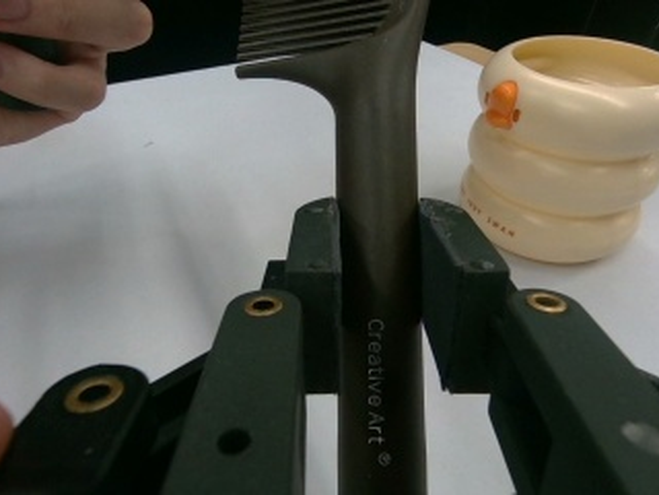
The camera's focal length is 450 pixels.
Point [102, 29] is 0.125m above the table.
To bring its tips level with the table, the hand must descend 0.096m.
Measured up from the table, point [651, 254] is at 0.000m.
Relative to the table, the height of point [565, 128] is 0.084m.
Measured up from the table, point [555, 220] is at 0.032m.
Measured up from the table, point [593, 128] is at 0.086m.
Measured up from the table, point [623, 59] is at 0.093m.
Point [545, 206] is 0.040m above the table.
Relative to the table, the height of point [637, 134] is 0.083m.
